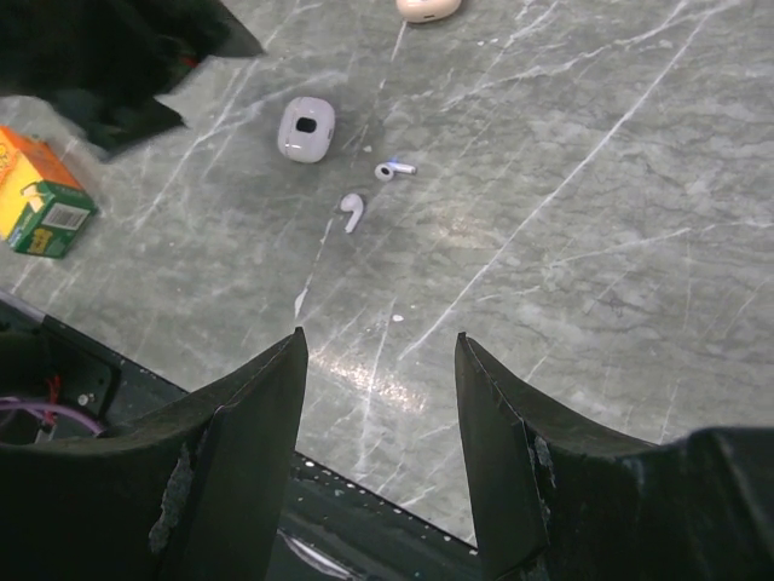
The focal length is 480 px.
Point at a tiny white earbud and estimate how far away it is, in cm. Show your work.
Location: (353, 205)
Endpoints: (350, 194), (356, 225)
Apparent span = √((356 − 350)² + (225 − 194)²) = 32 px
Actual span ≈ 2.5 cm
Depth = focal length × actual span ÷ apparent span = 480 × 2.5 ÷ 32 = 37.5 cm
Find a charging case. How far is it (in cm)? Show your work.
Location: (307, 124)
Endpoints: (300, 161), (312, 98)
Apparent span = √((312 − 300)² + (161 − 98)²) = 64 px
Actual span ≈ 5.3 cm
Depth = focal length × actual span ÷ apparent span = 480 × 5.3 ÷ 64 = 39.8 cm
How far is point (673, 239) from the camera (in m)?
0.323
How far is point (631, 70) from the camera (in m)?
0.340
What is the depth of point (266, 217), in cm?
41.9
